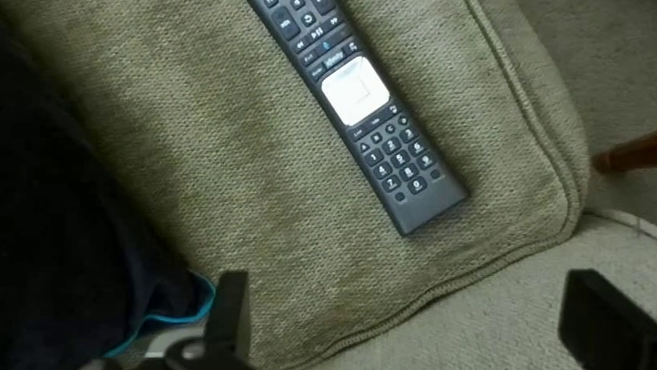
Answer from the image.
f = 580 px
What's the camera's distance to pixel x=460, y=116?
Maybe 15.1 inches.

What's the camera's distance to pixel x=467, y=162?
Maybe 15.1 inches.

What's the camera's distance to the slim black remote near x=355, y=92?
Maybe 14.5 inches.

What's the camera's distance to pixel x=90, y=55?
Maybe 16.1 inches.

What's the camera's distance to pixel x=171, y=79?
Maybe 16.0 inches.

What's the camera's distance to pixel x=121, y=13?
Maybe 16.1 inches.

